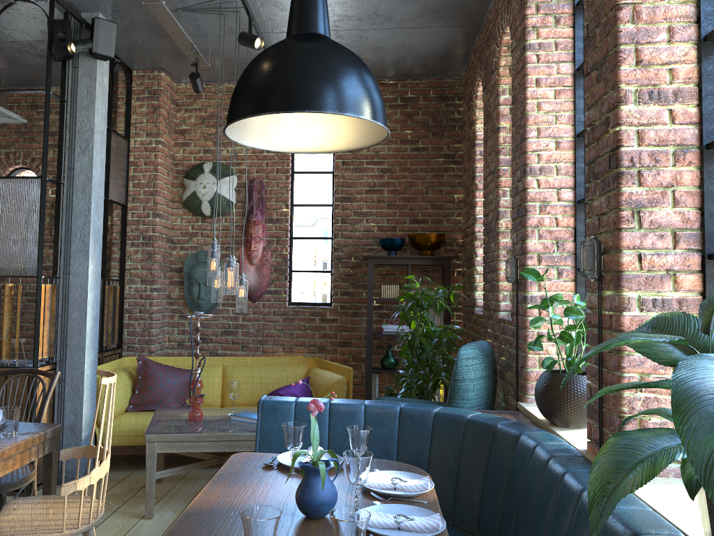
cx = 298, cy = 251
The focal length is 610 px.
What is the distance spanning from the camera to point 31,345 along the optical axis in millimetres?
5910

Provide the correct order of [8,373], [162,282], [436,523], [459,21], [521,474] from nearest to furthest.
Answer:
1. [436,523]
2. [521,474]
3. [8,373]
4. [459,21]
5. [162,282]

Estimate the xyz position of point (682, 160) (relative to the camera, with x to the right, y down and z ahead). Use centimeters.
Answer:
(120, -29, 193)

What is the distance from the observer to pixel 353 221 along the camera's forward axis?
5.60m

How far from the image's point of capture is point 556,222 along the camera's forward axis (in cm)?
314

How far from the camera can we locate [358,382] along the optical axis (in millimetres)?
5500

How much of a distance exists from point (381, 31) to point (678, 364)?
12.8 feet

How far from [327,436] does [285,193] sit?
310 centimetres

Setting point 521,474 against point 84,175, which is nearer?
point 521,474

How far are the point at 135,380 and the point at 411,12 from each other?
3.56 m

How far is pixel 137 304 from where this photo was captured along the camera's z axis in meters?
5.42

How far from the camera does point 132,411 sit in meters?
4.82

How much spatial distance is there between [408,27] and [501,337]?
7.81 feet

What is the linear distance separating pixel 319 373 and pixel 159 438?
1.83m

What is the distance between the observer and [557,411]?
2.53 meters

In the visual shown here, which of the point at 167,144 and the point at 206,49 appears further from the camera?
the point at 167,144

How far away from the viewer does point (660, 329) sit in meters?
1.55

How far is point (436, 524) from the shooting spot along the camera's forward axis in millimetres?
1800

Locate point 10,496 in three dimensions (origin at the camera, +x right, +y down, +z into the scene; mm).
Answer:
(-1864, 1581, 3977)

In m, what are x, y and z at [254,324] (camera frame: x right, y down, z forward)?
(-0.41, 0.66, 5.65)

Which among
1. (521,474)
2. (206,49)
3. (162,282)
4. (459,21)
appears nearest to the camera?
(521,474)

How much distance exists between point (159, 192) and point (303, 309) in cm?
167

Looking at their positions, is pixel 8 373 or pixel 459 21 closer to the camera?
pixel 8 373
